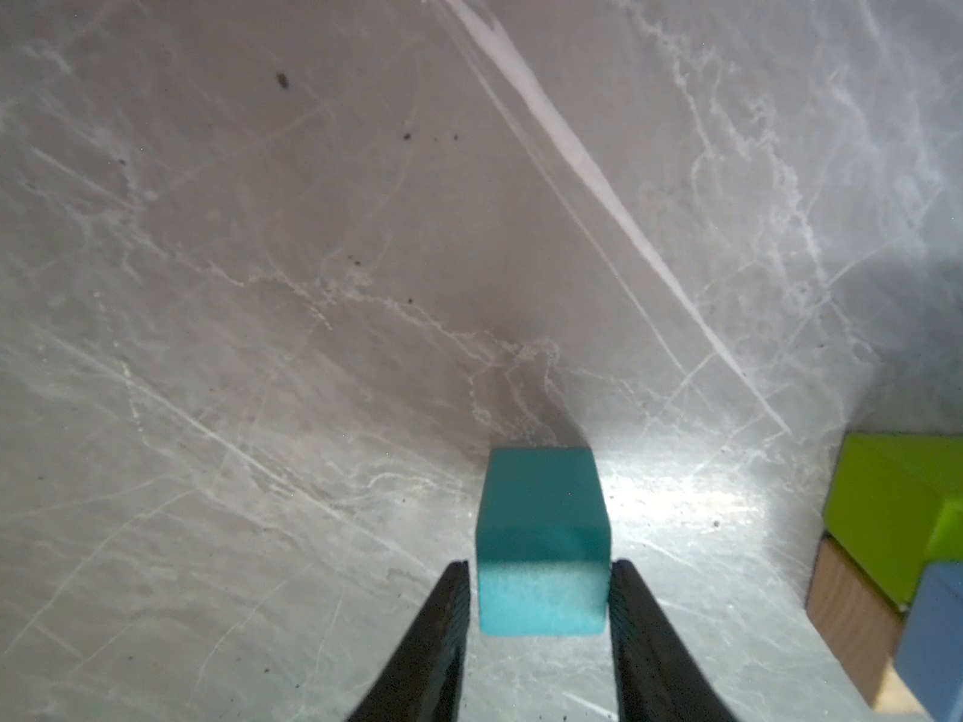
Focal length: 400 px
Alignment to the teal cube located at [540, 543], two components please: lateral and vertical. Answer: The gripper is lined up with the teal cube located at [540, 543] once it moves 0.0 in to the right and 0.5 in up.
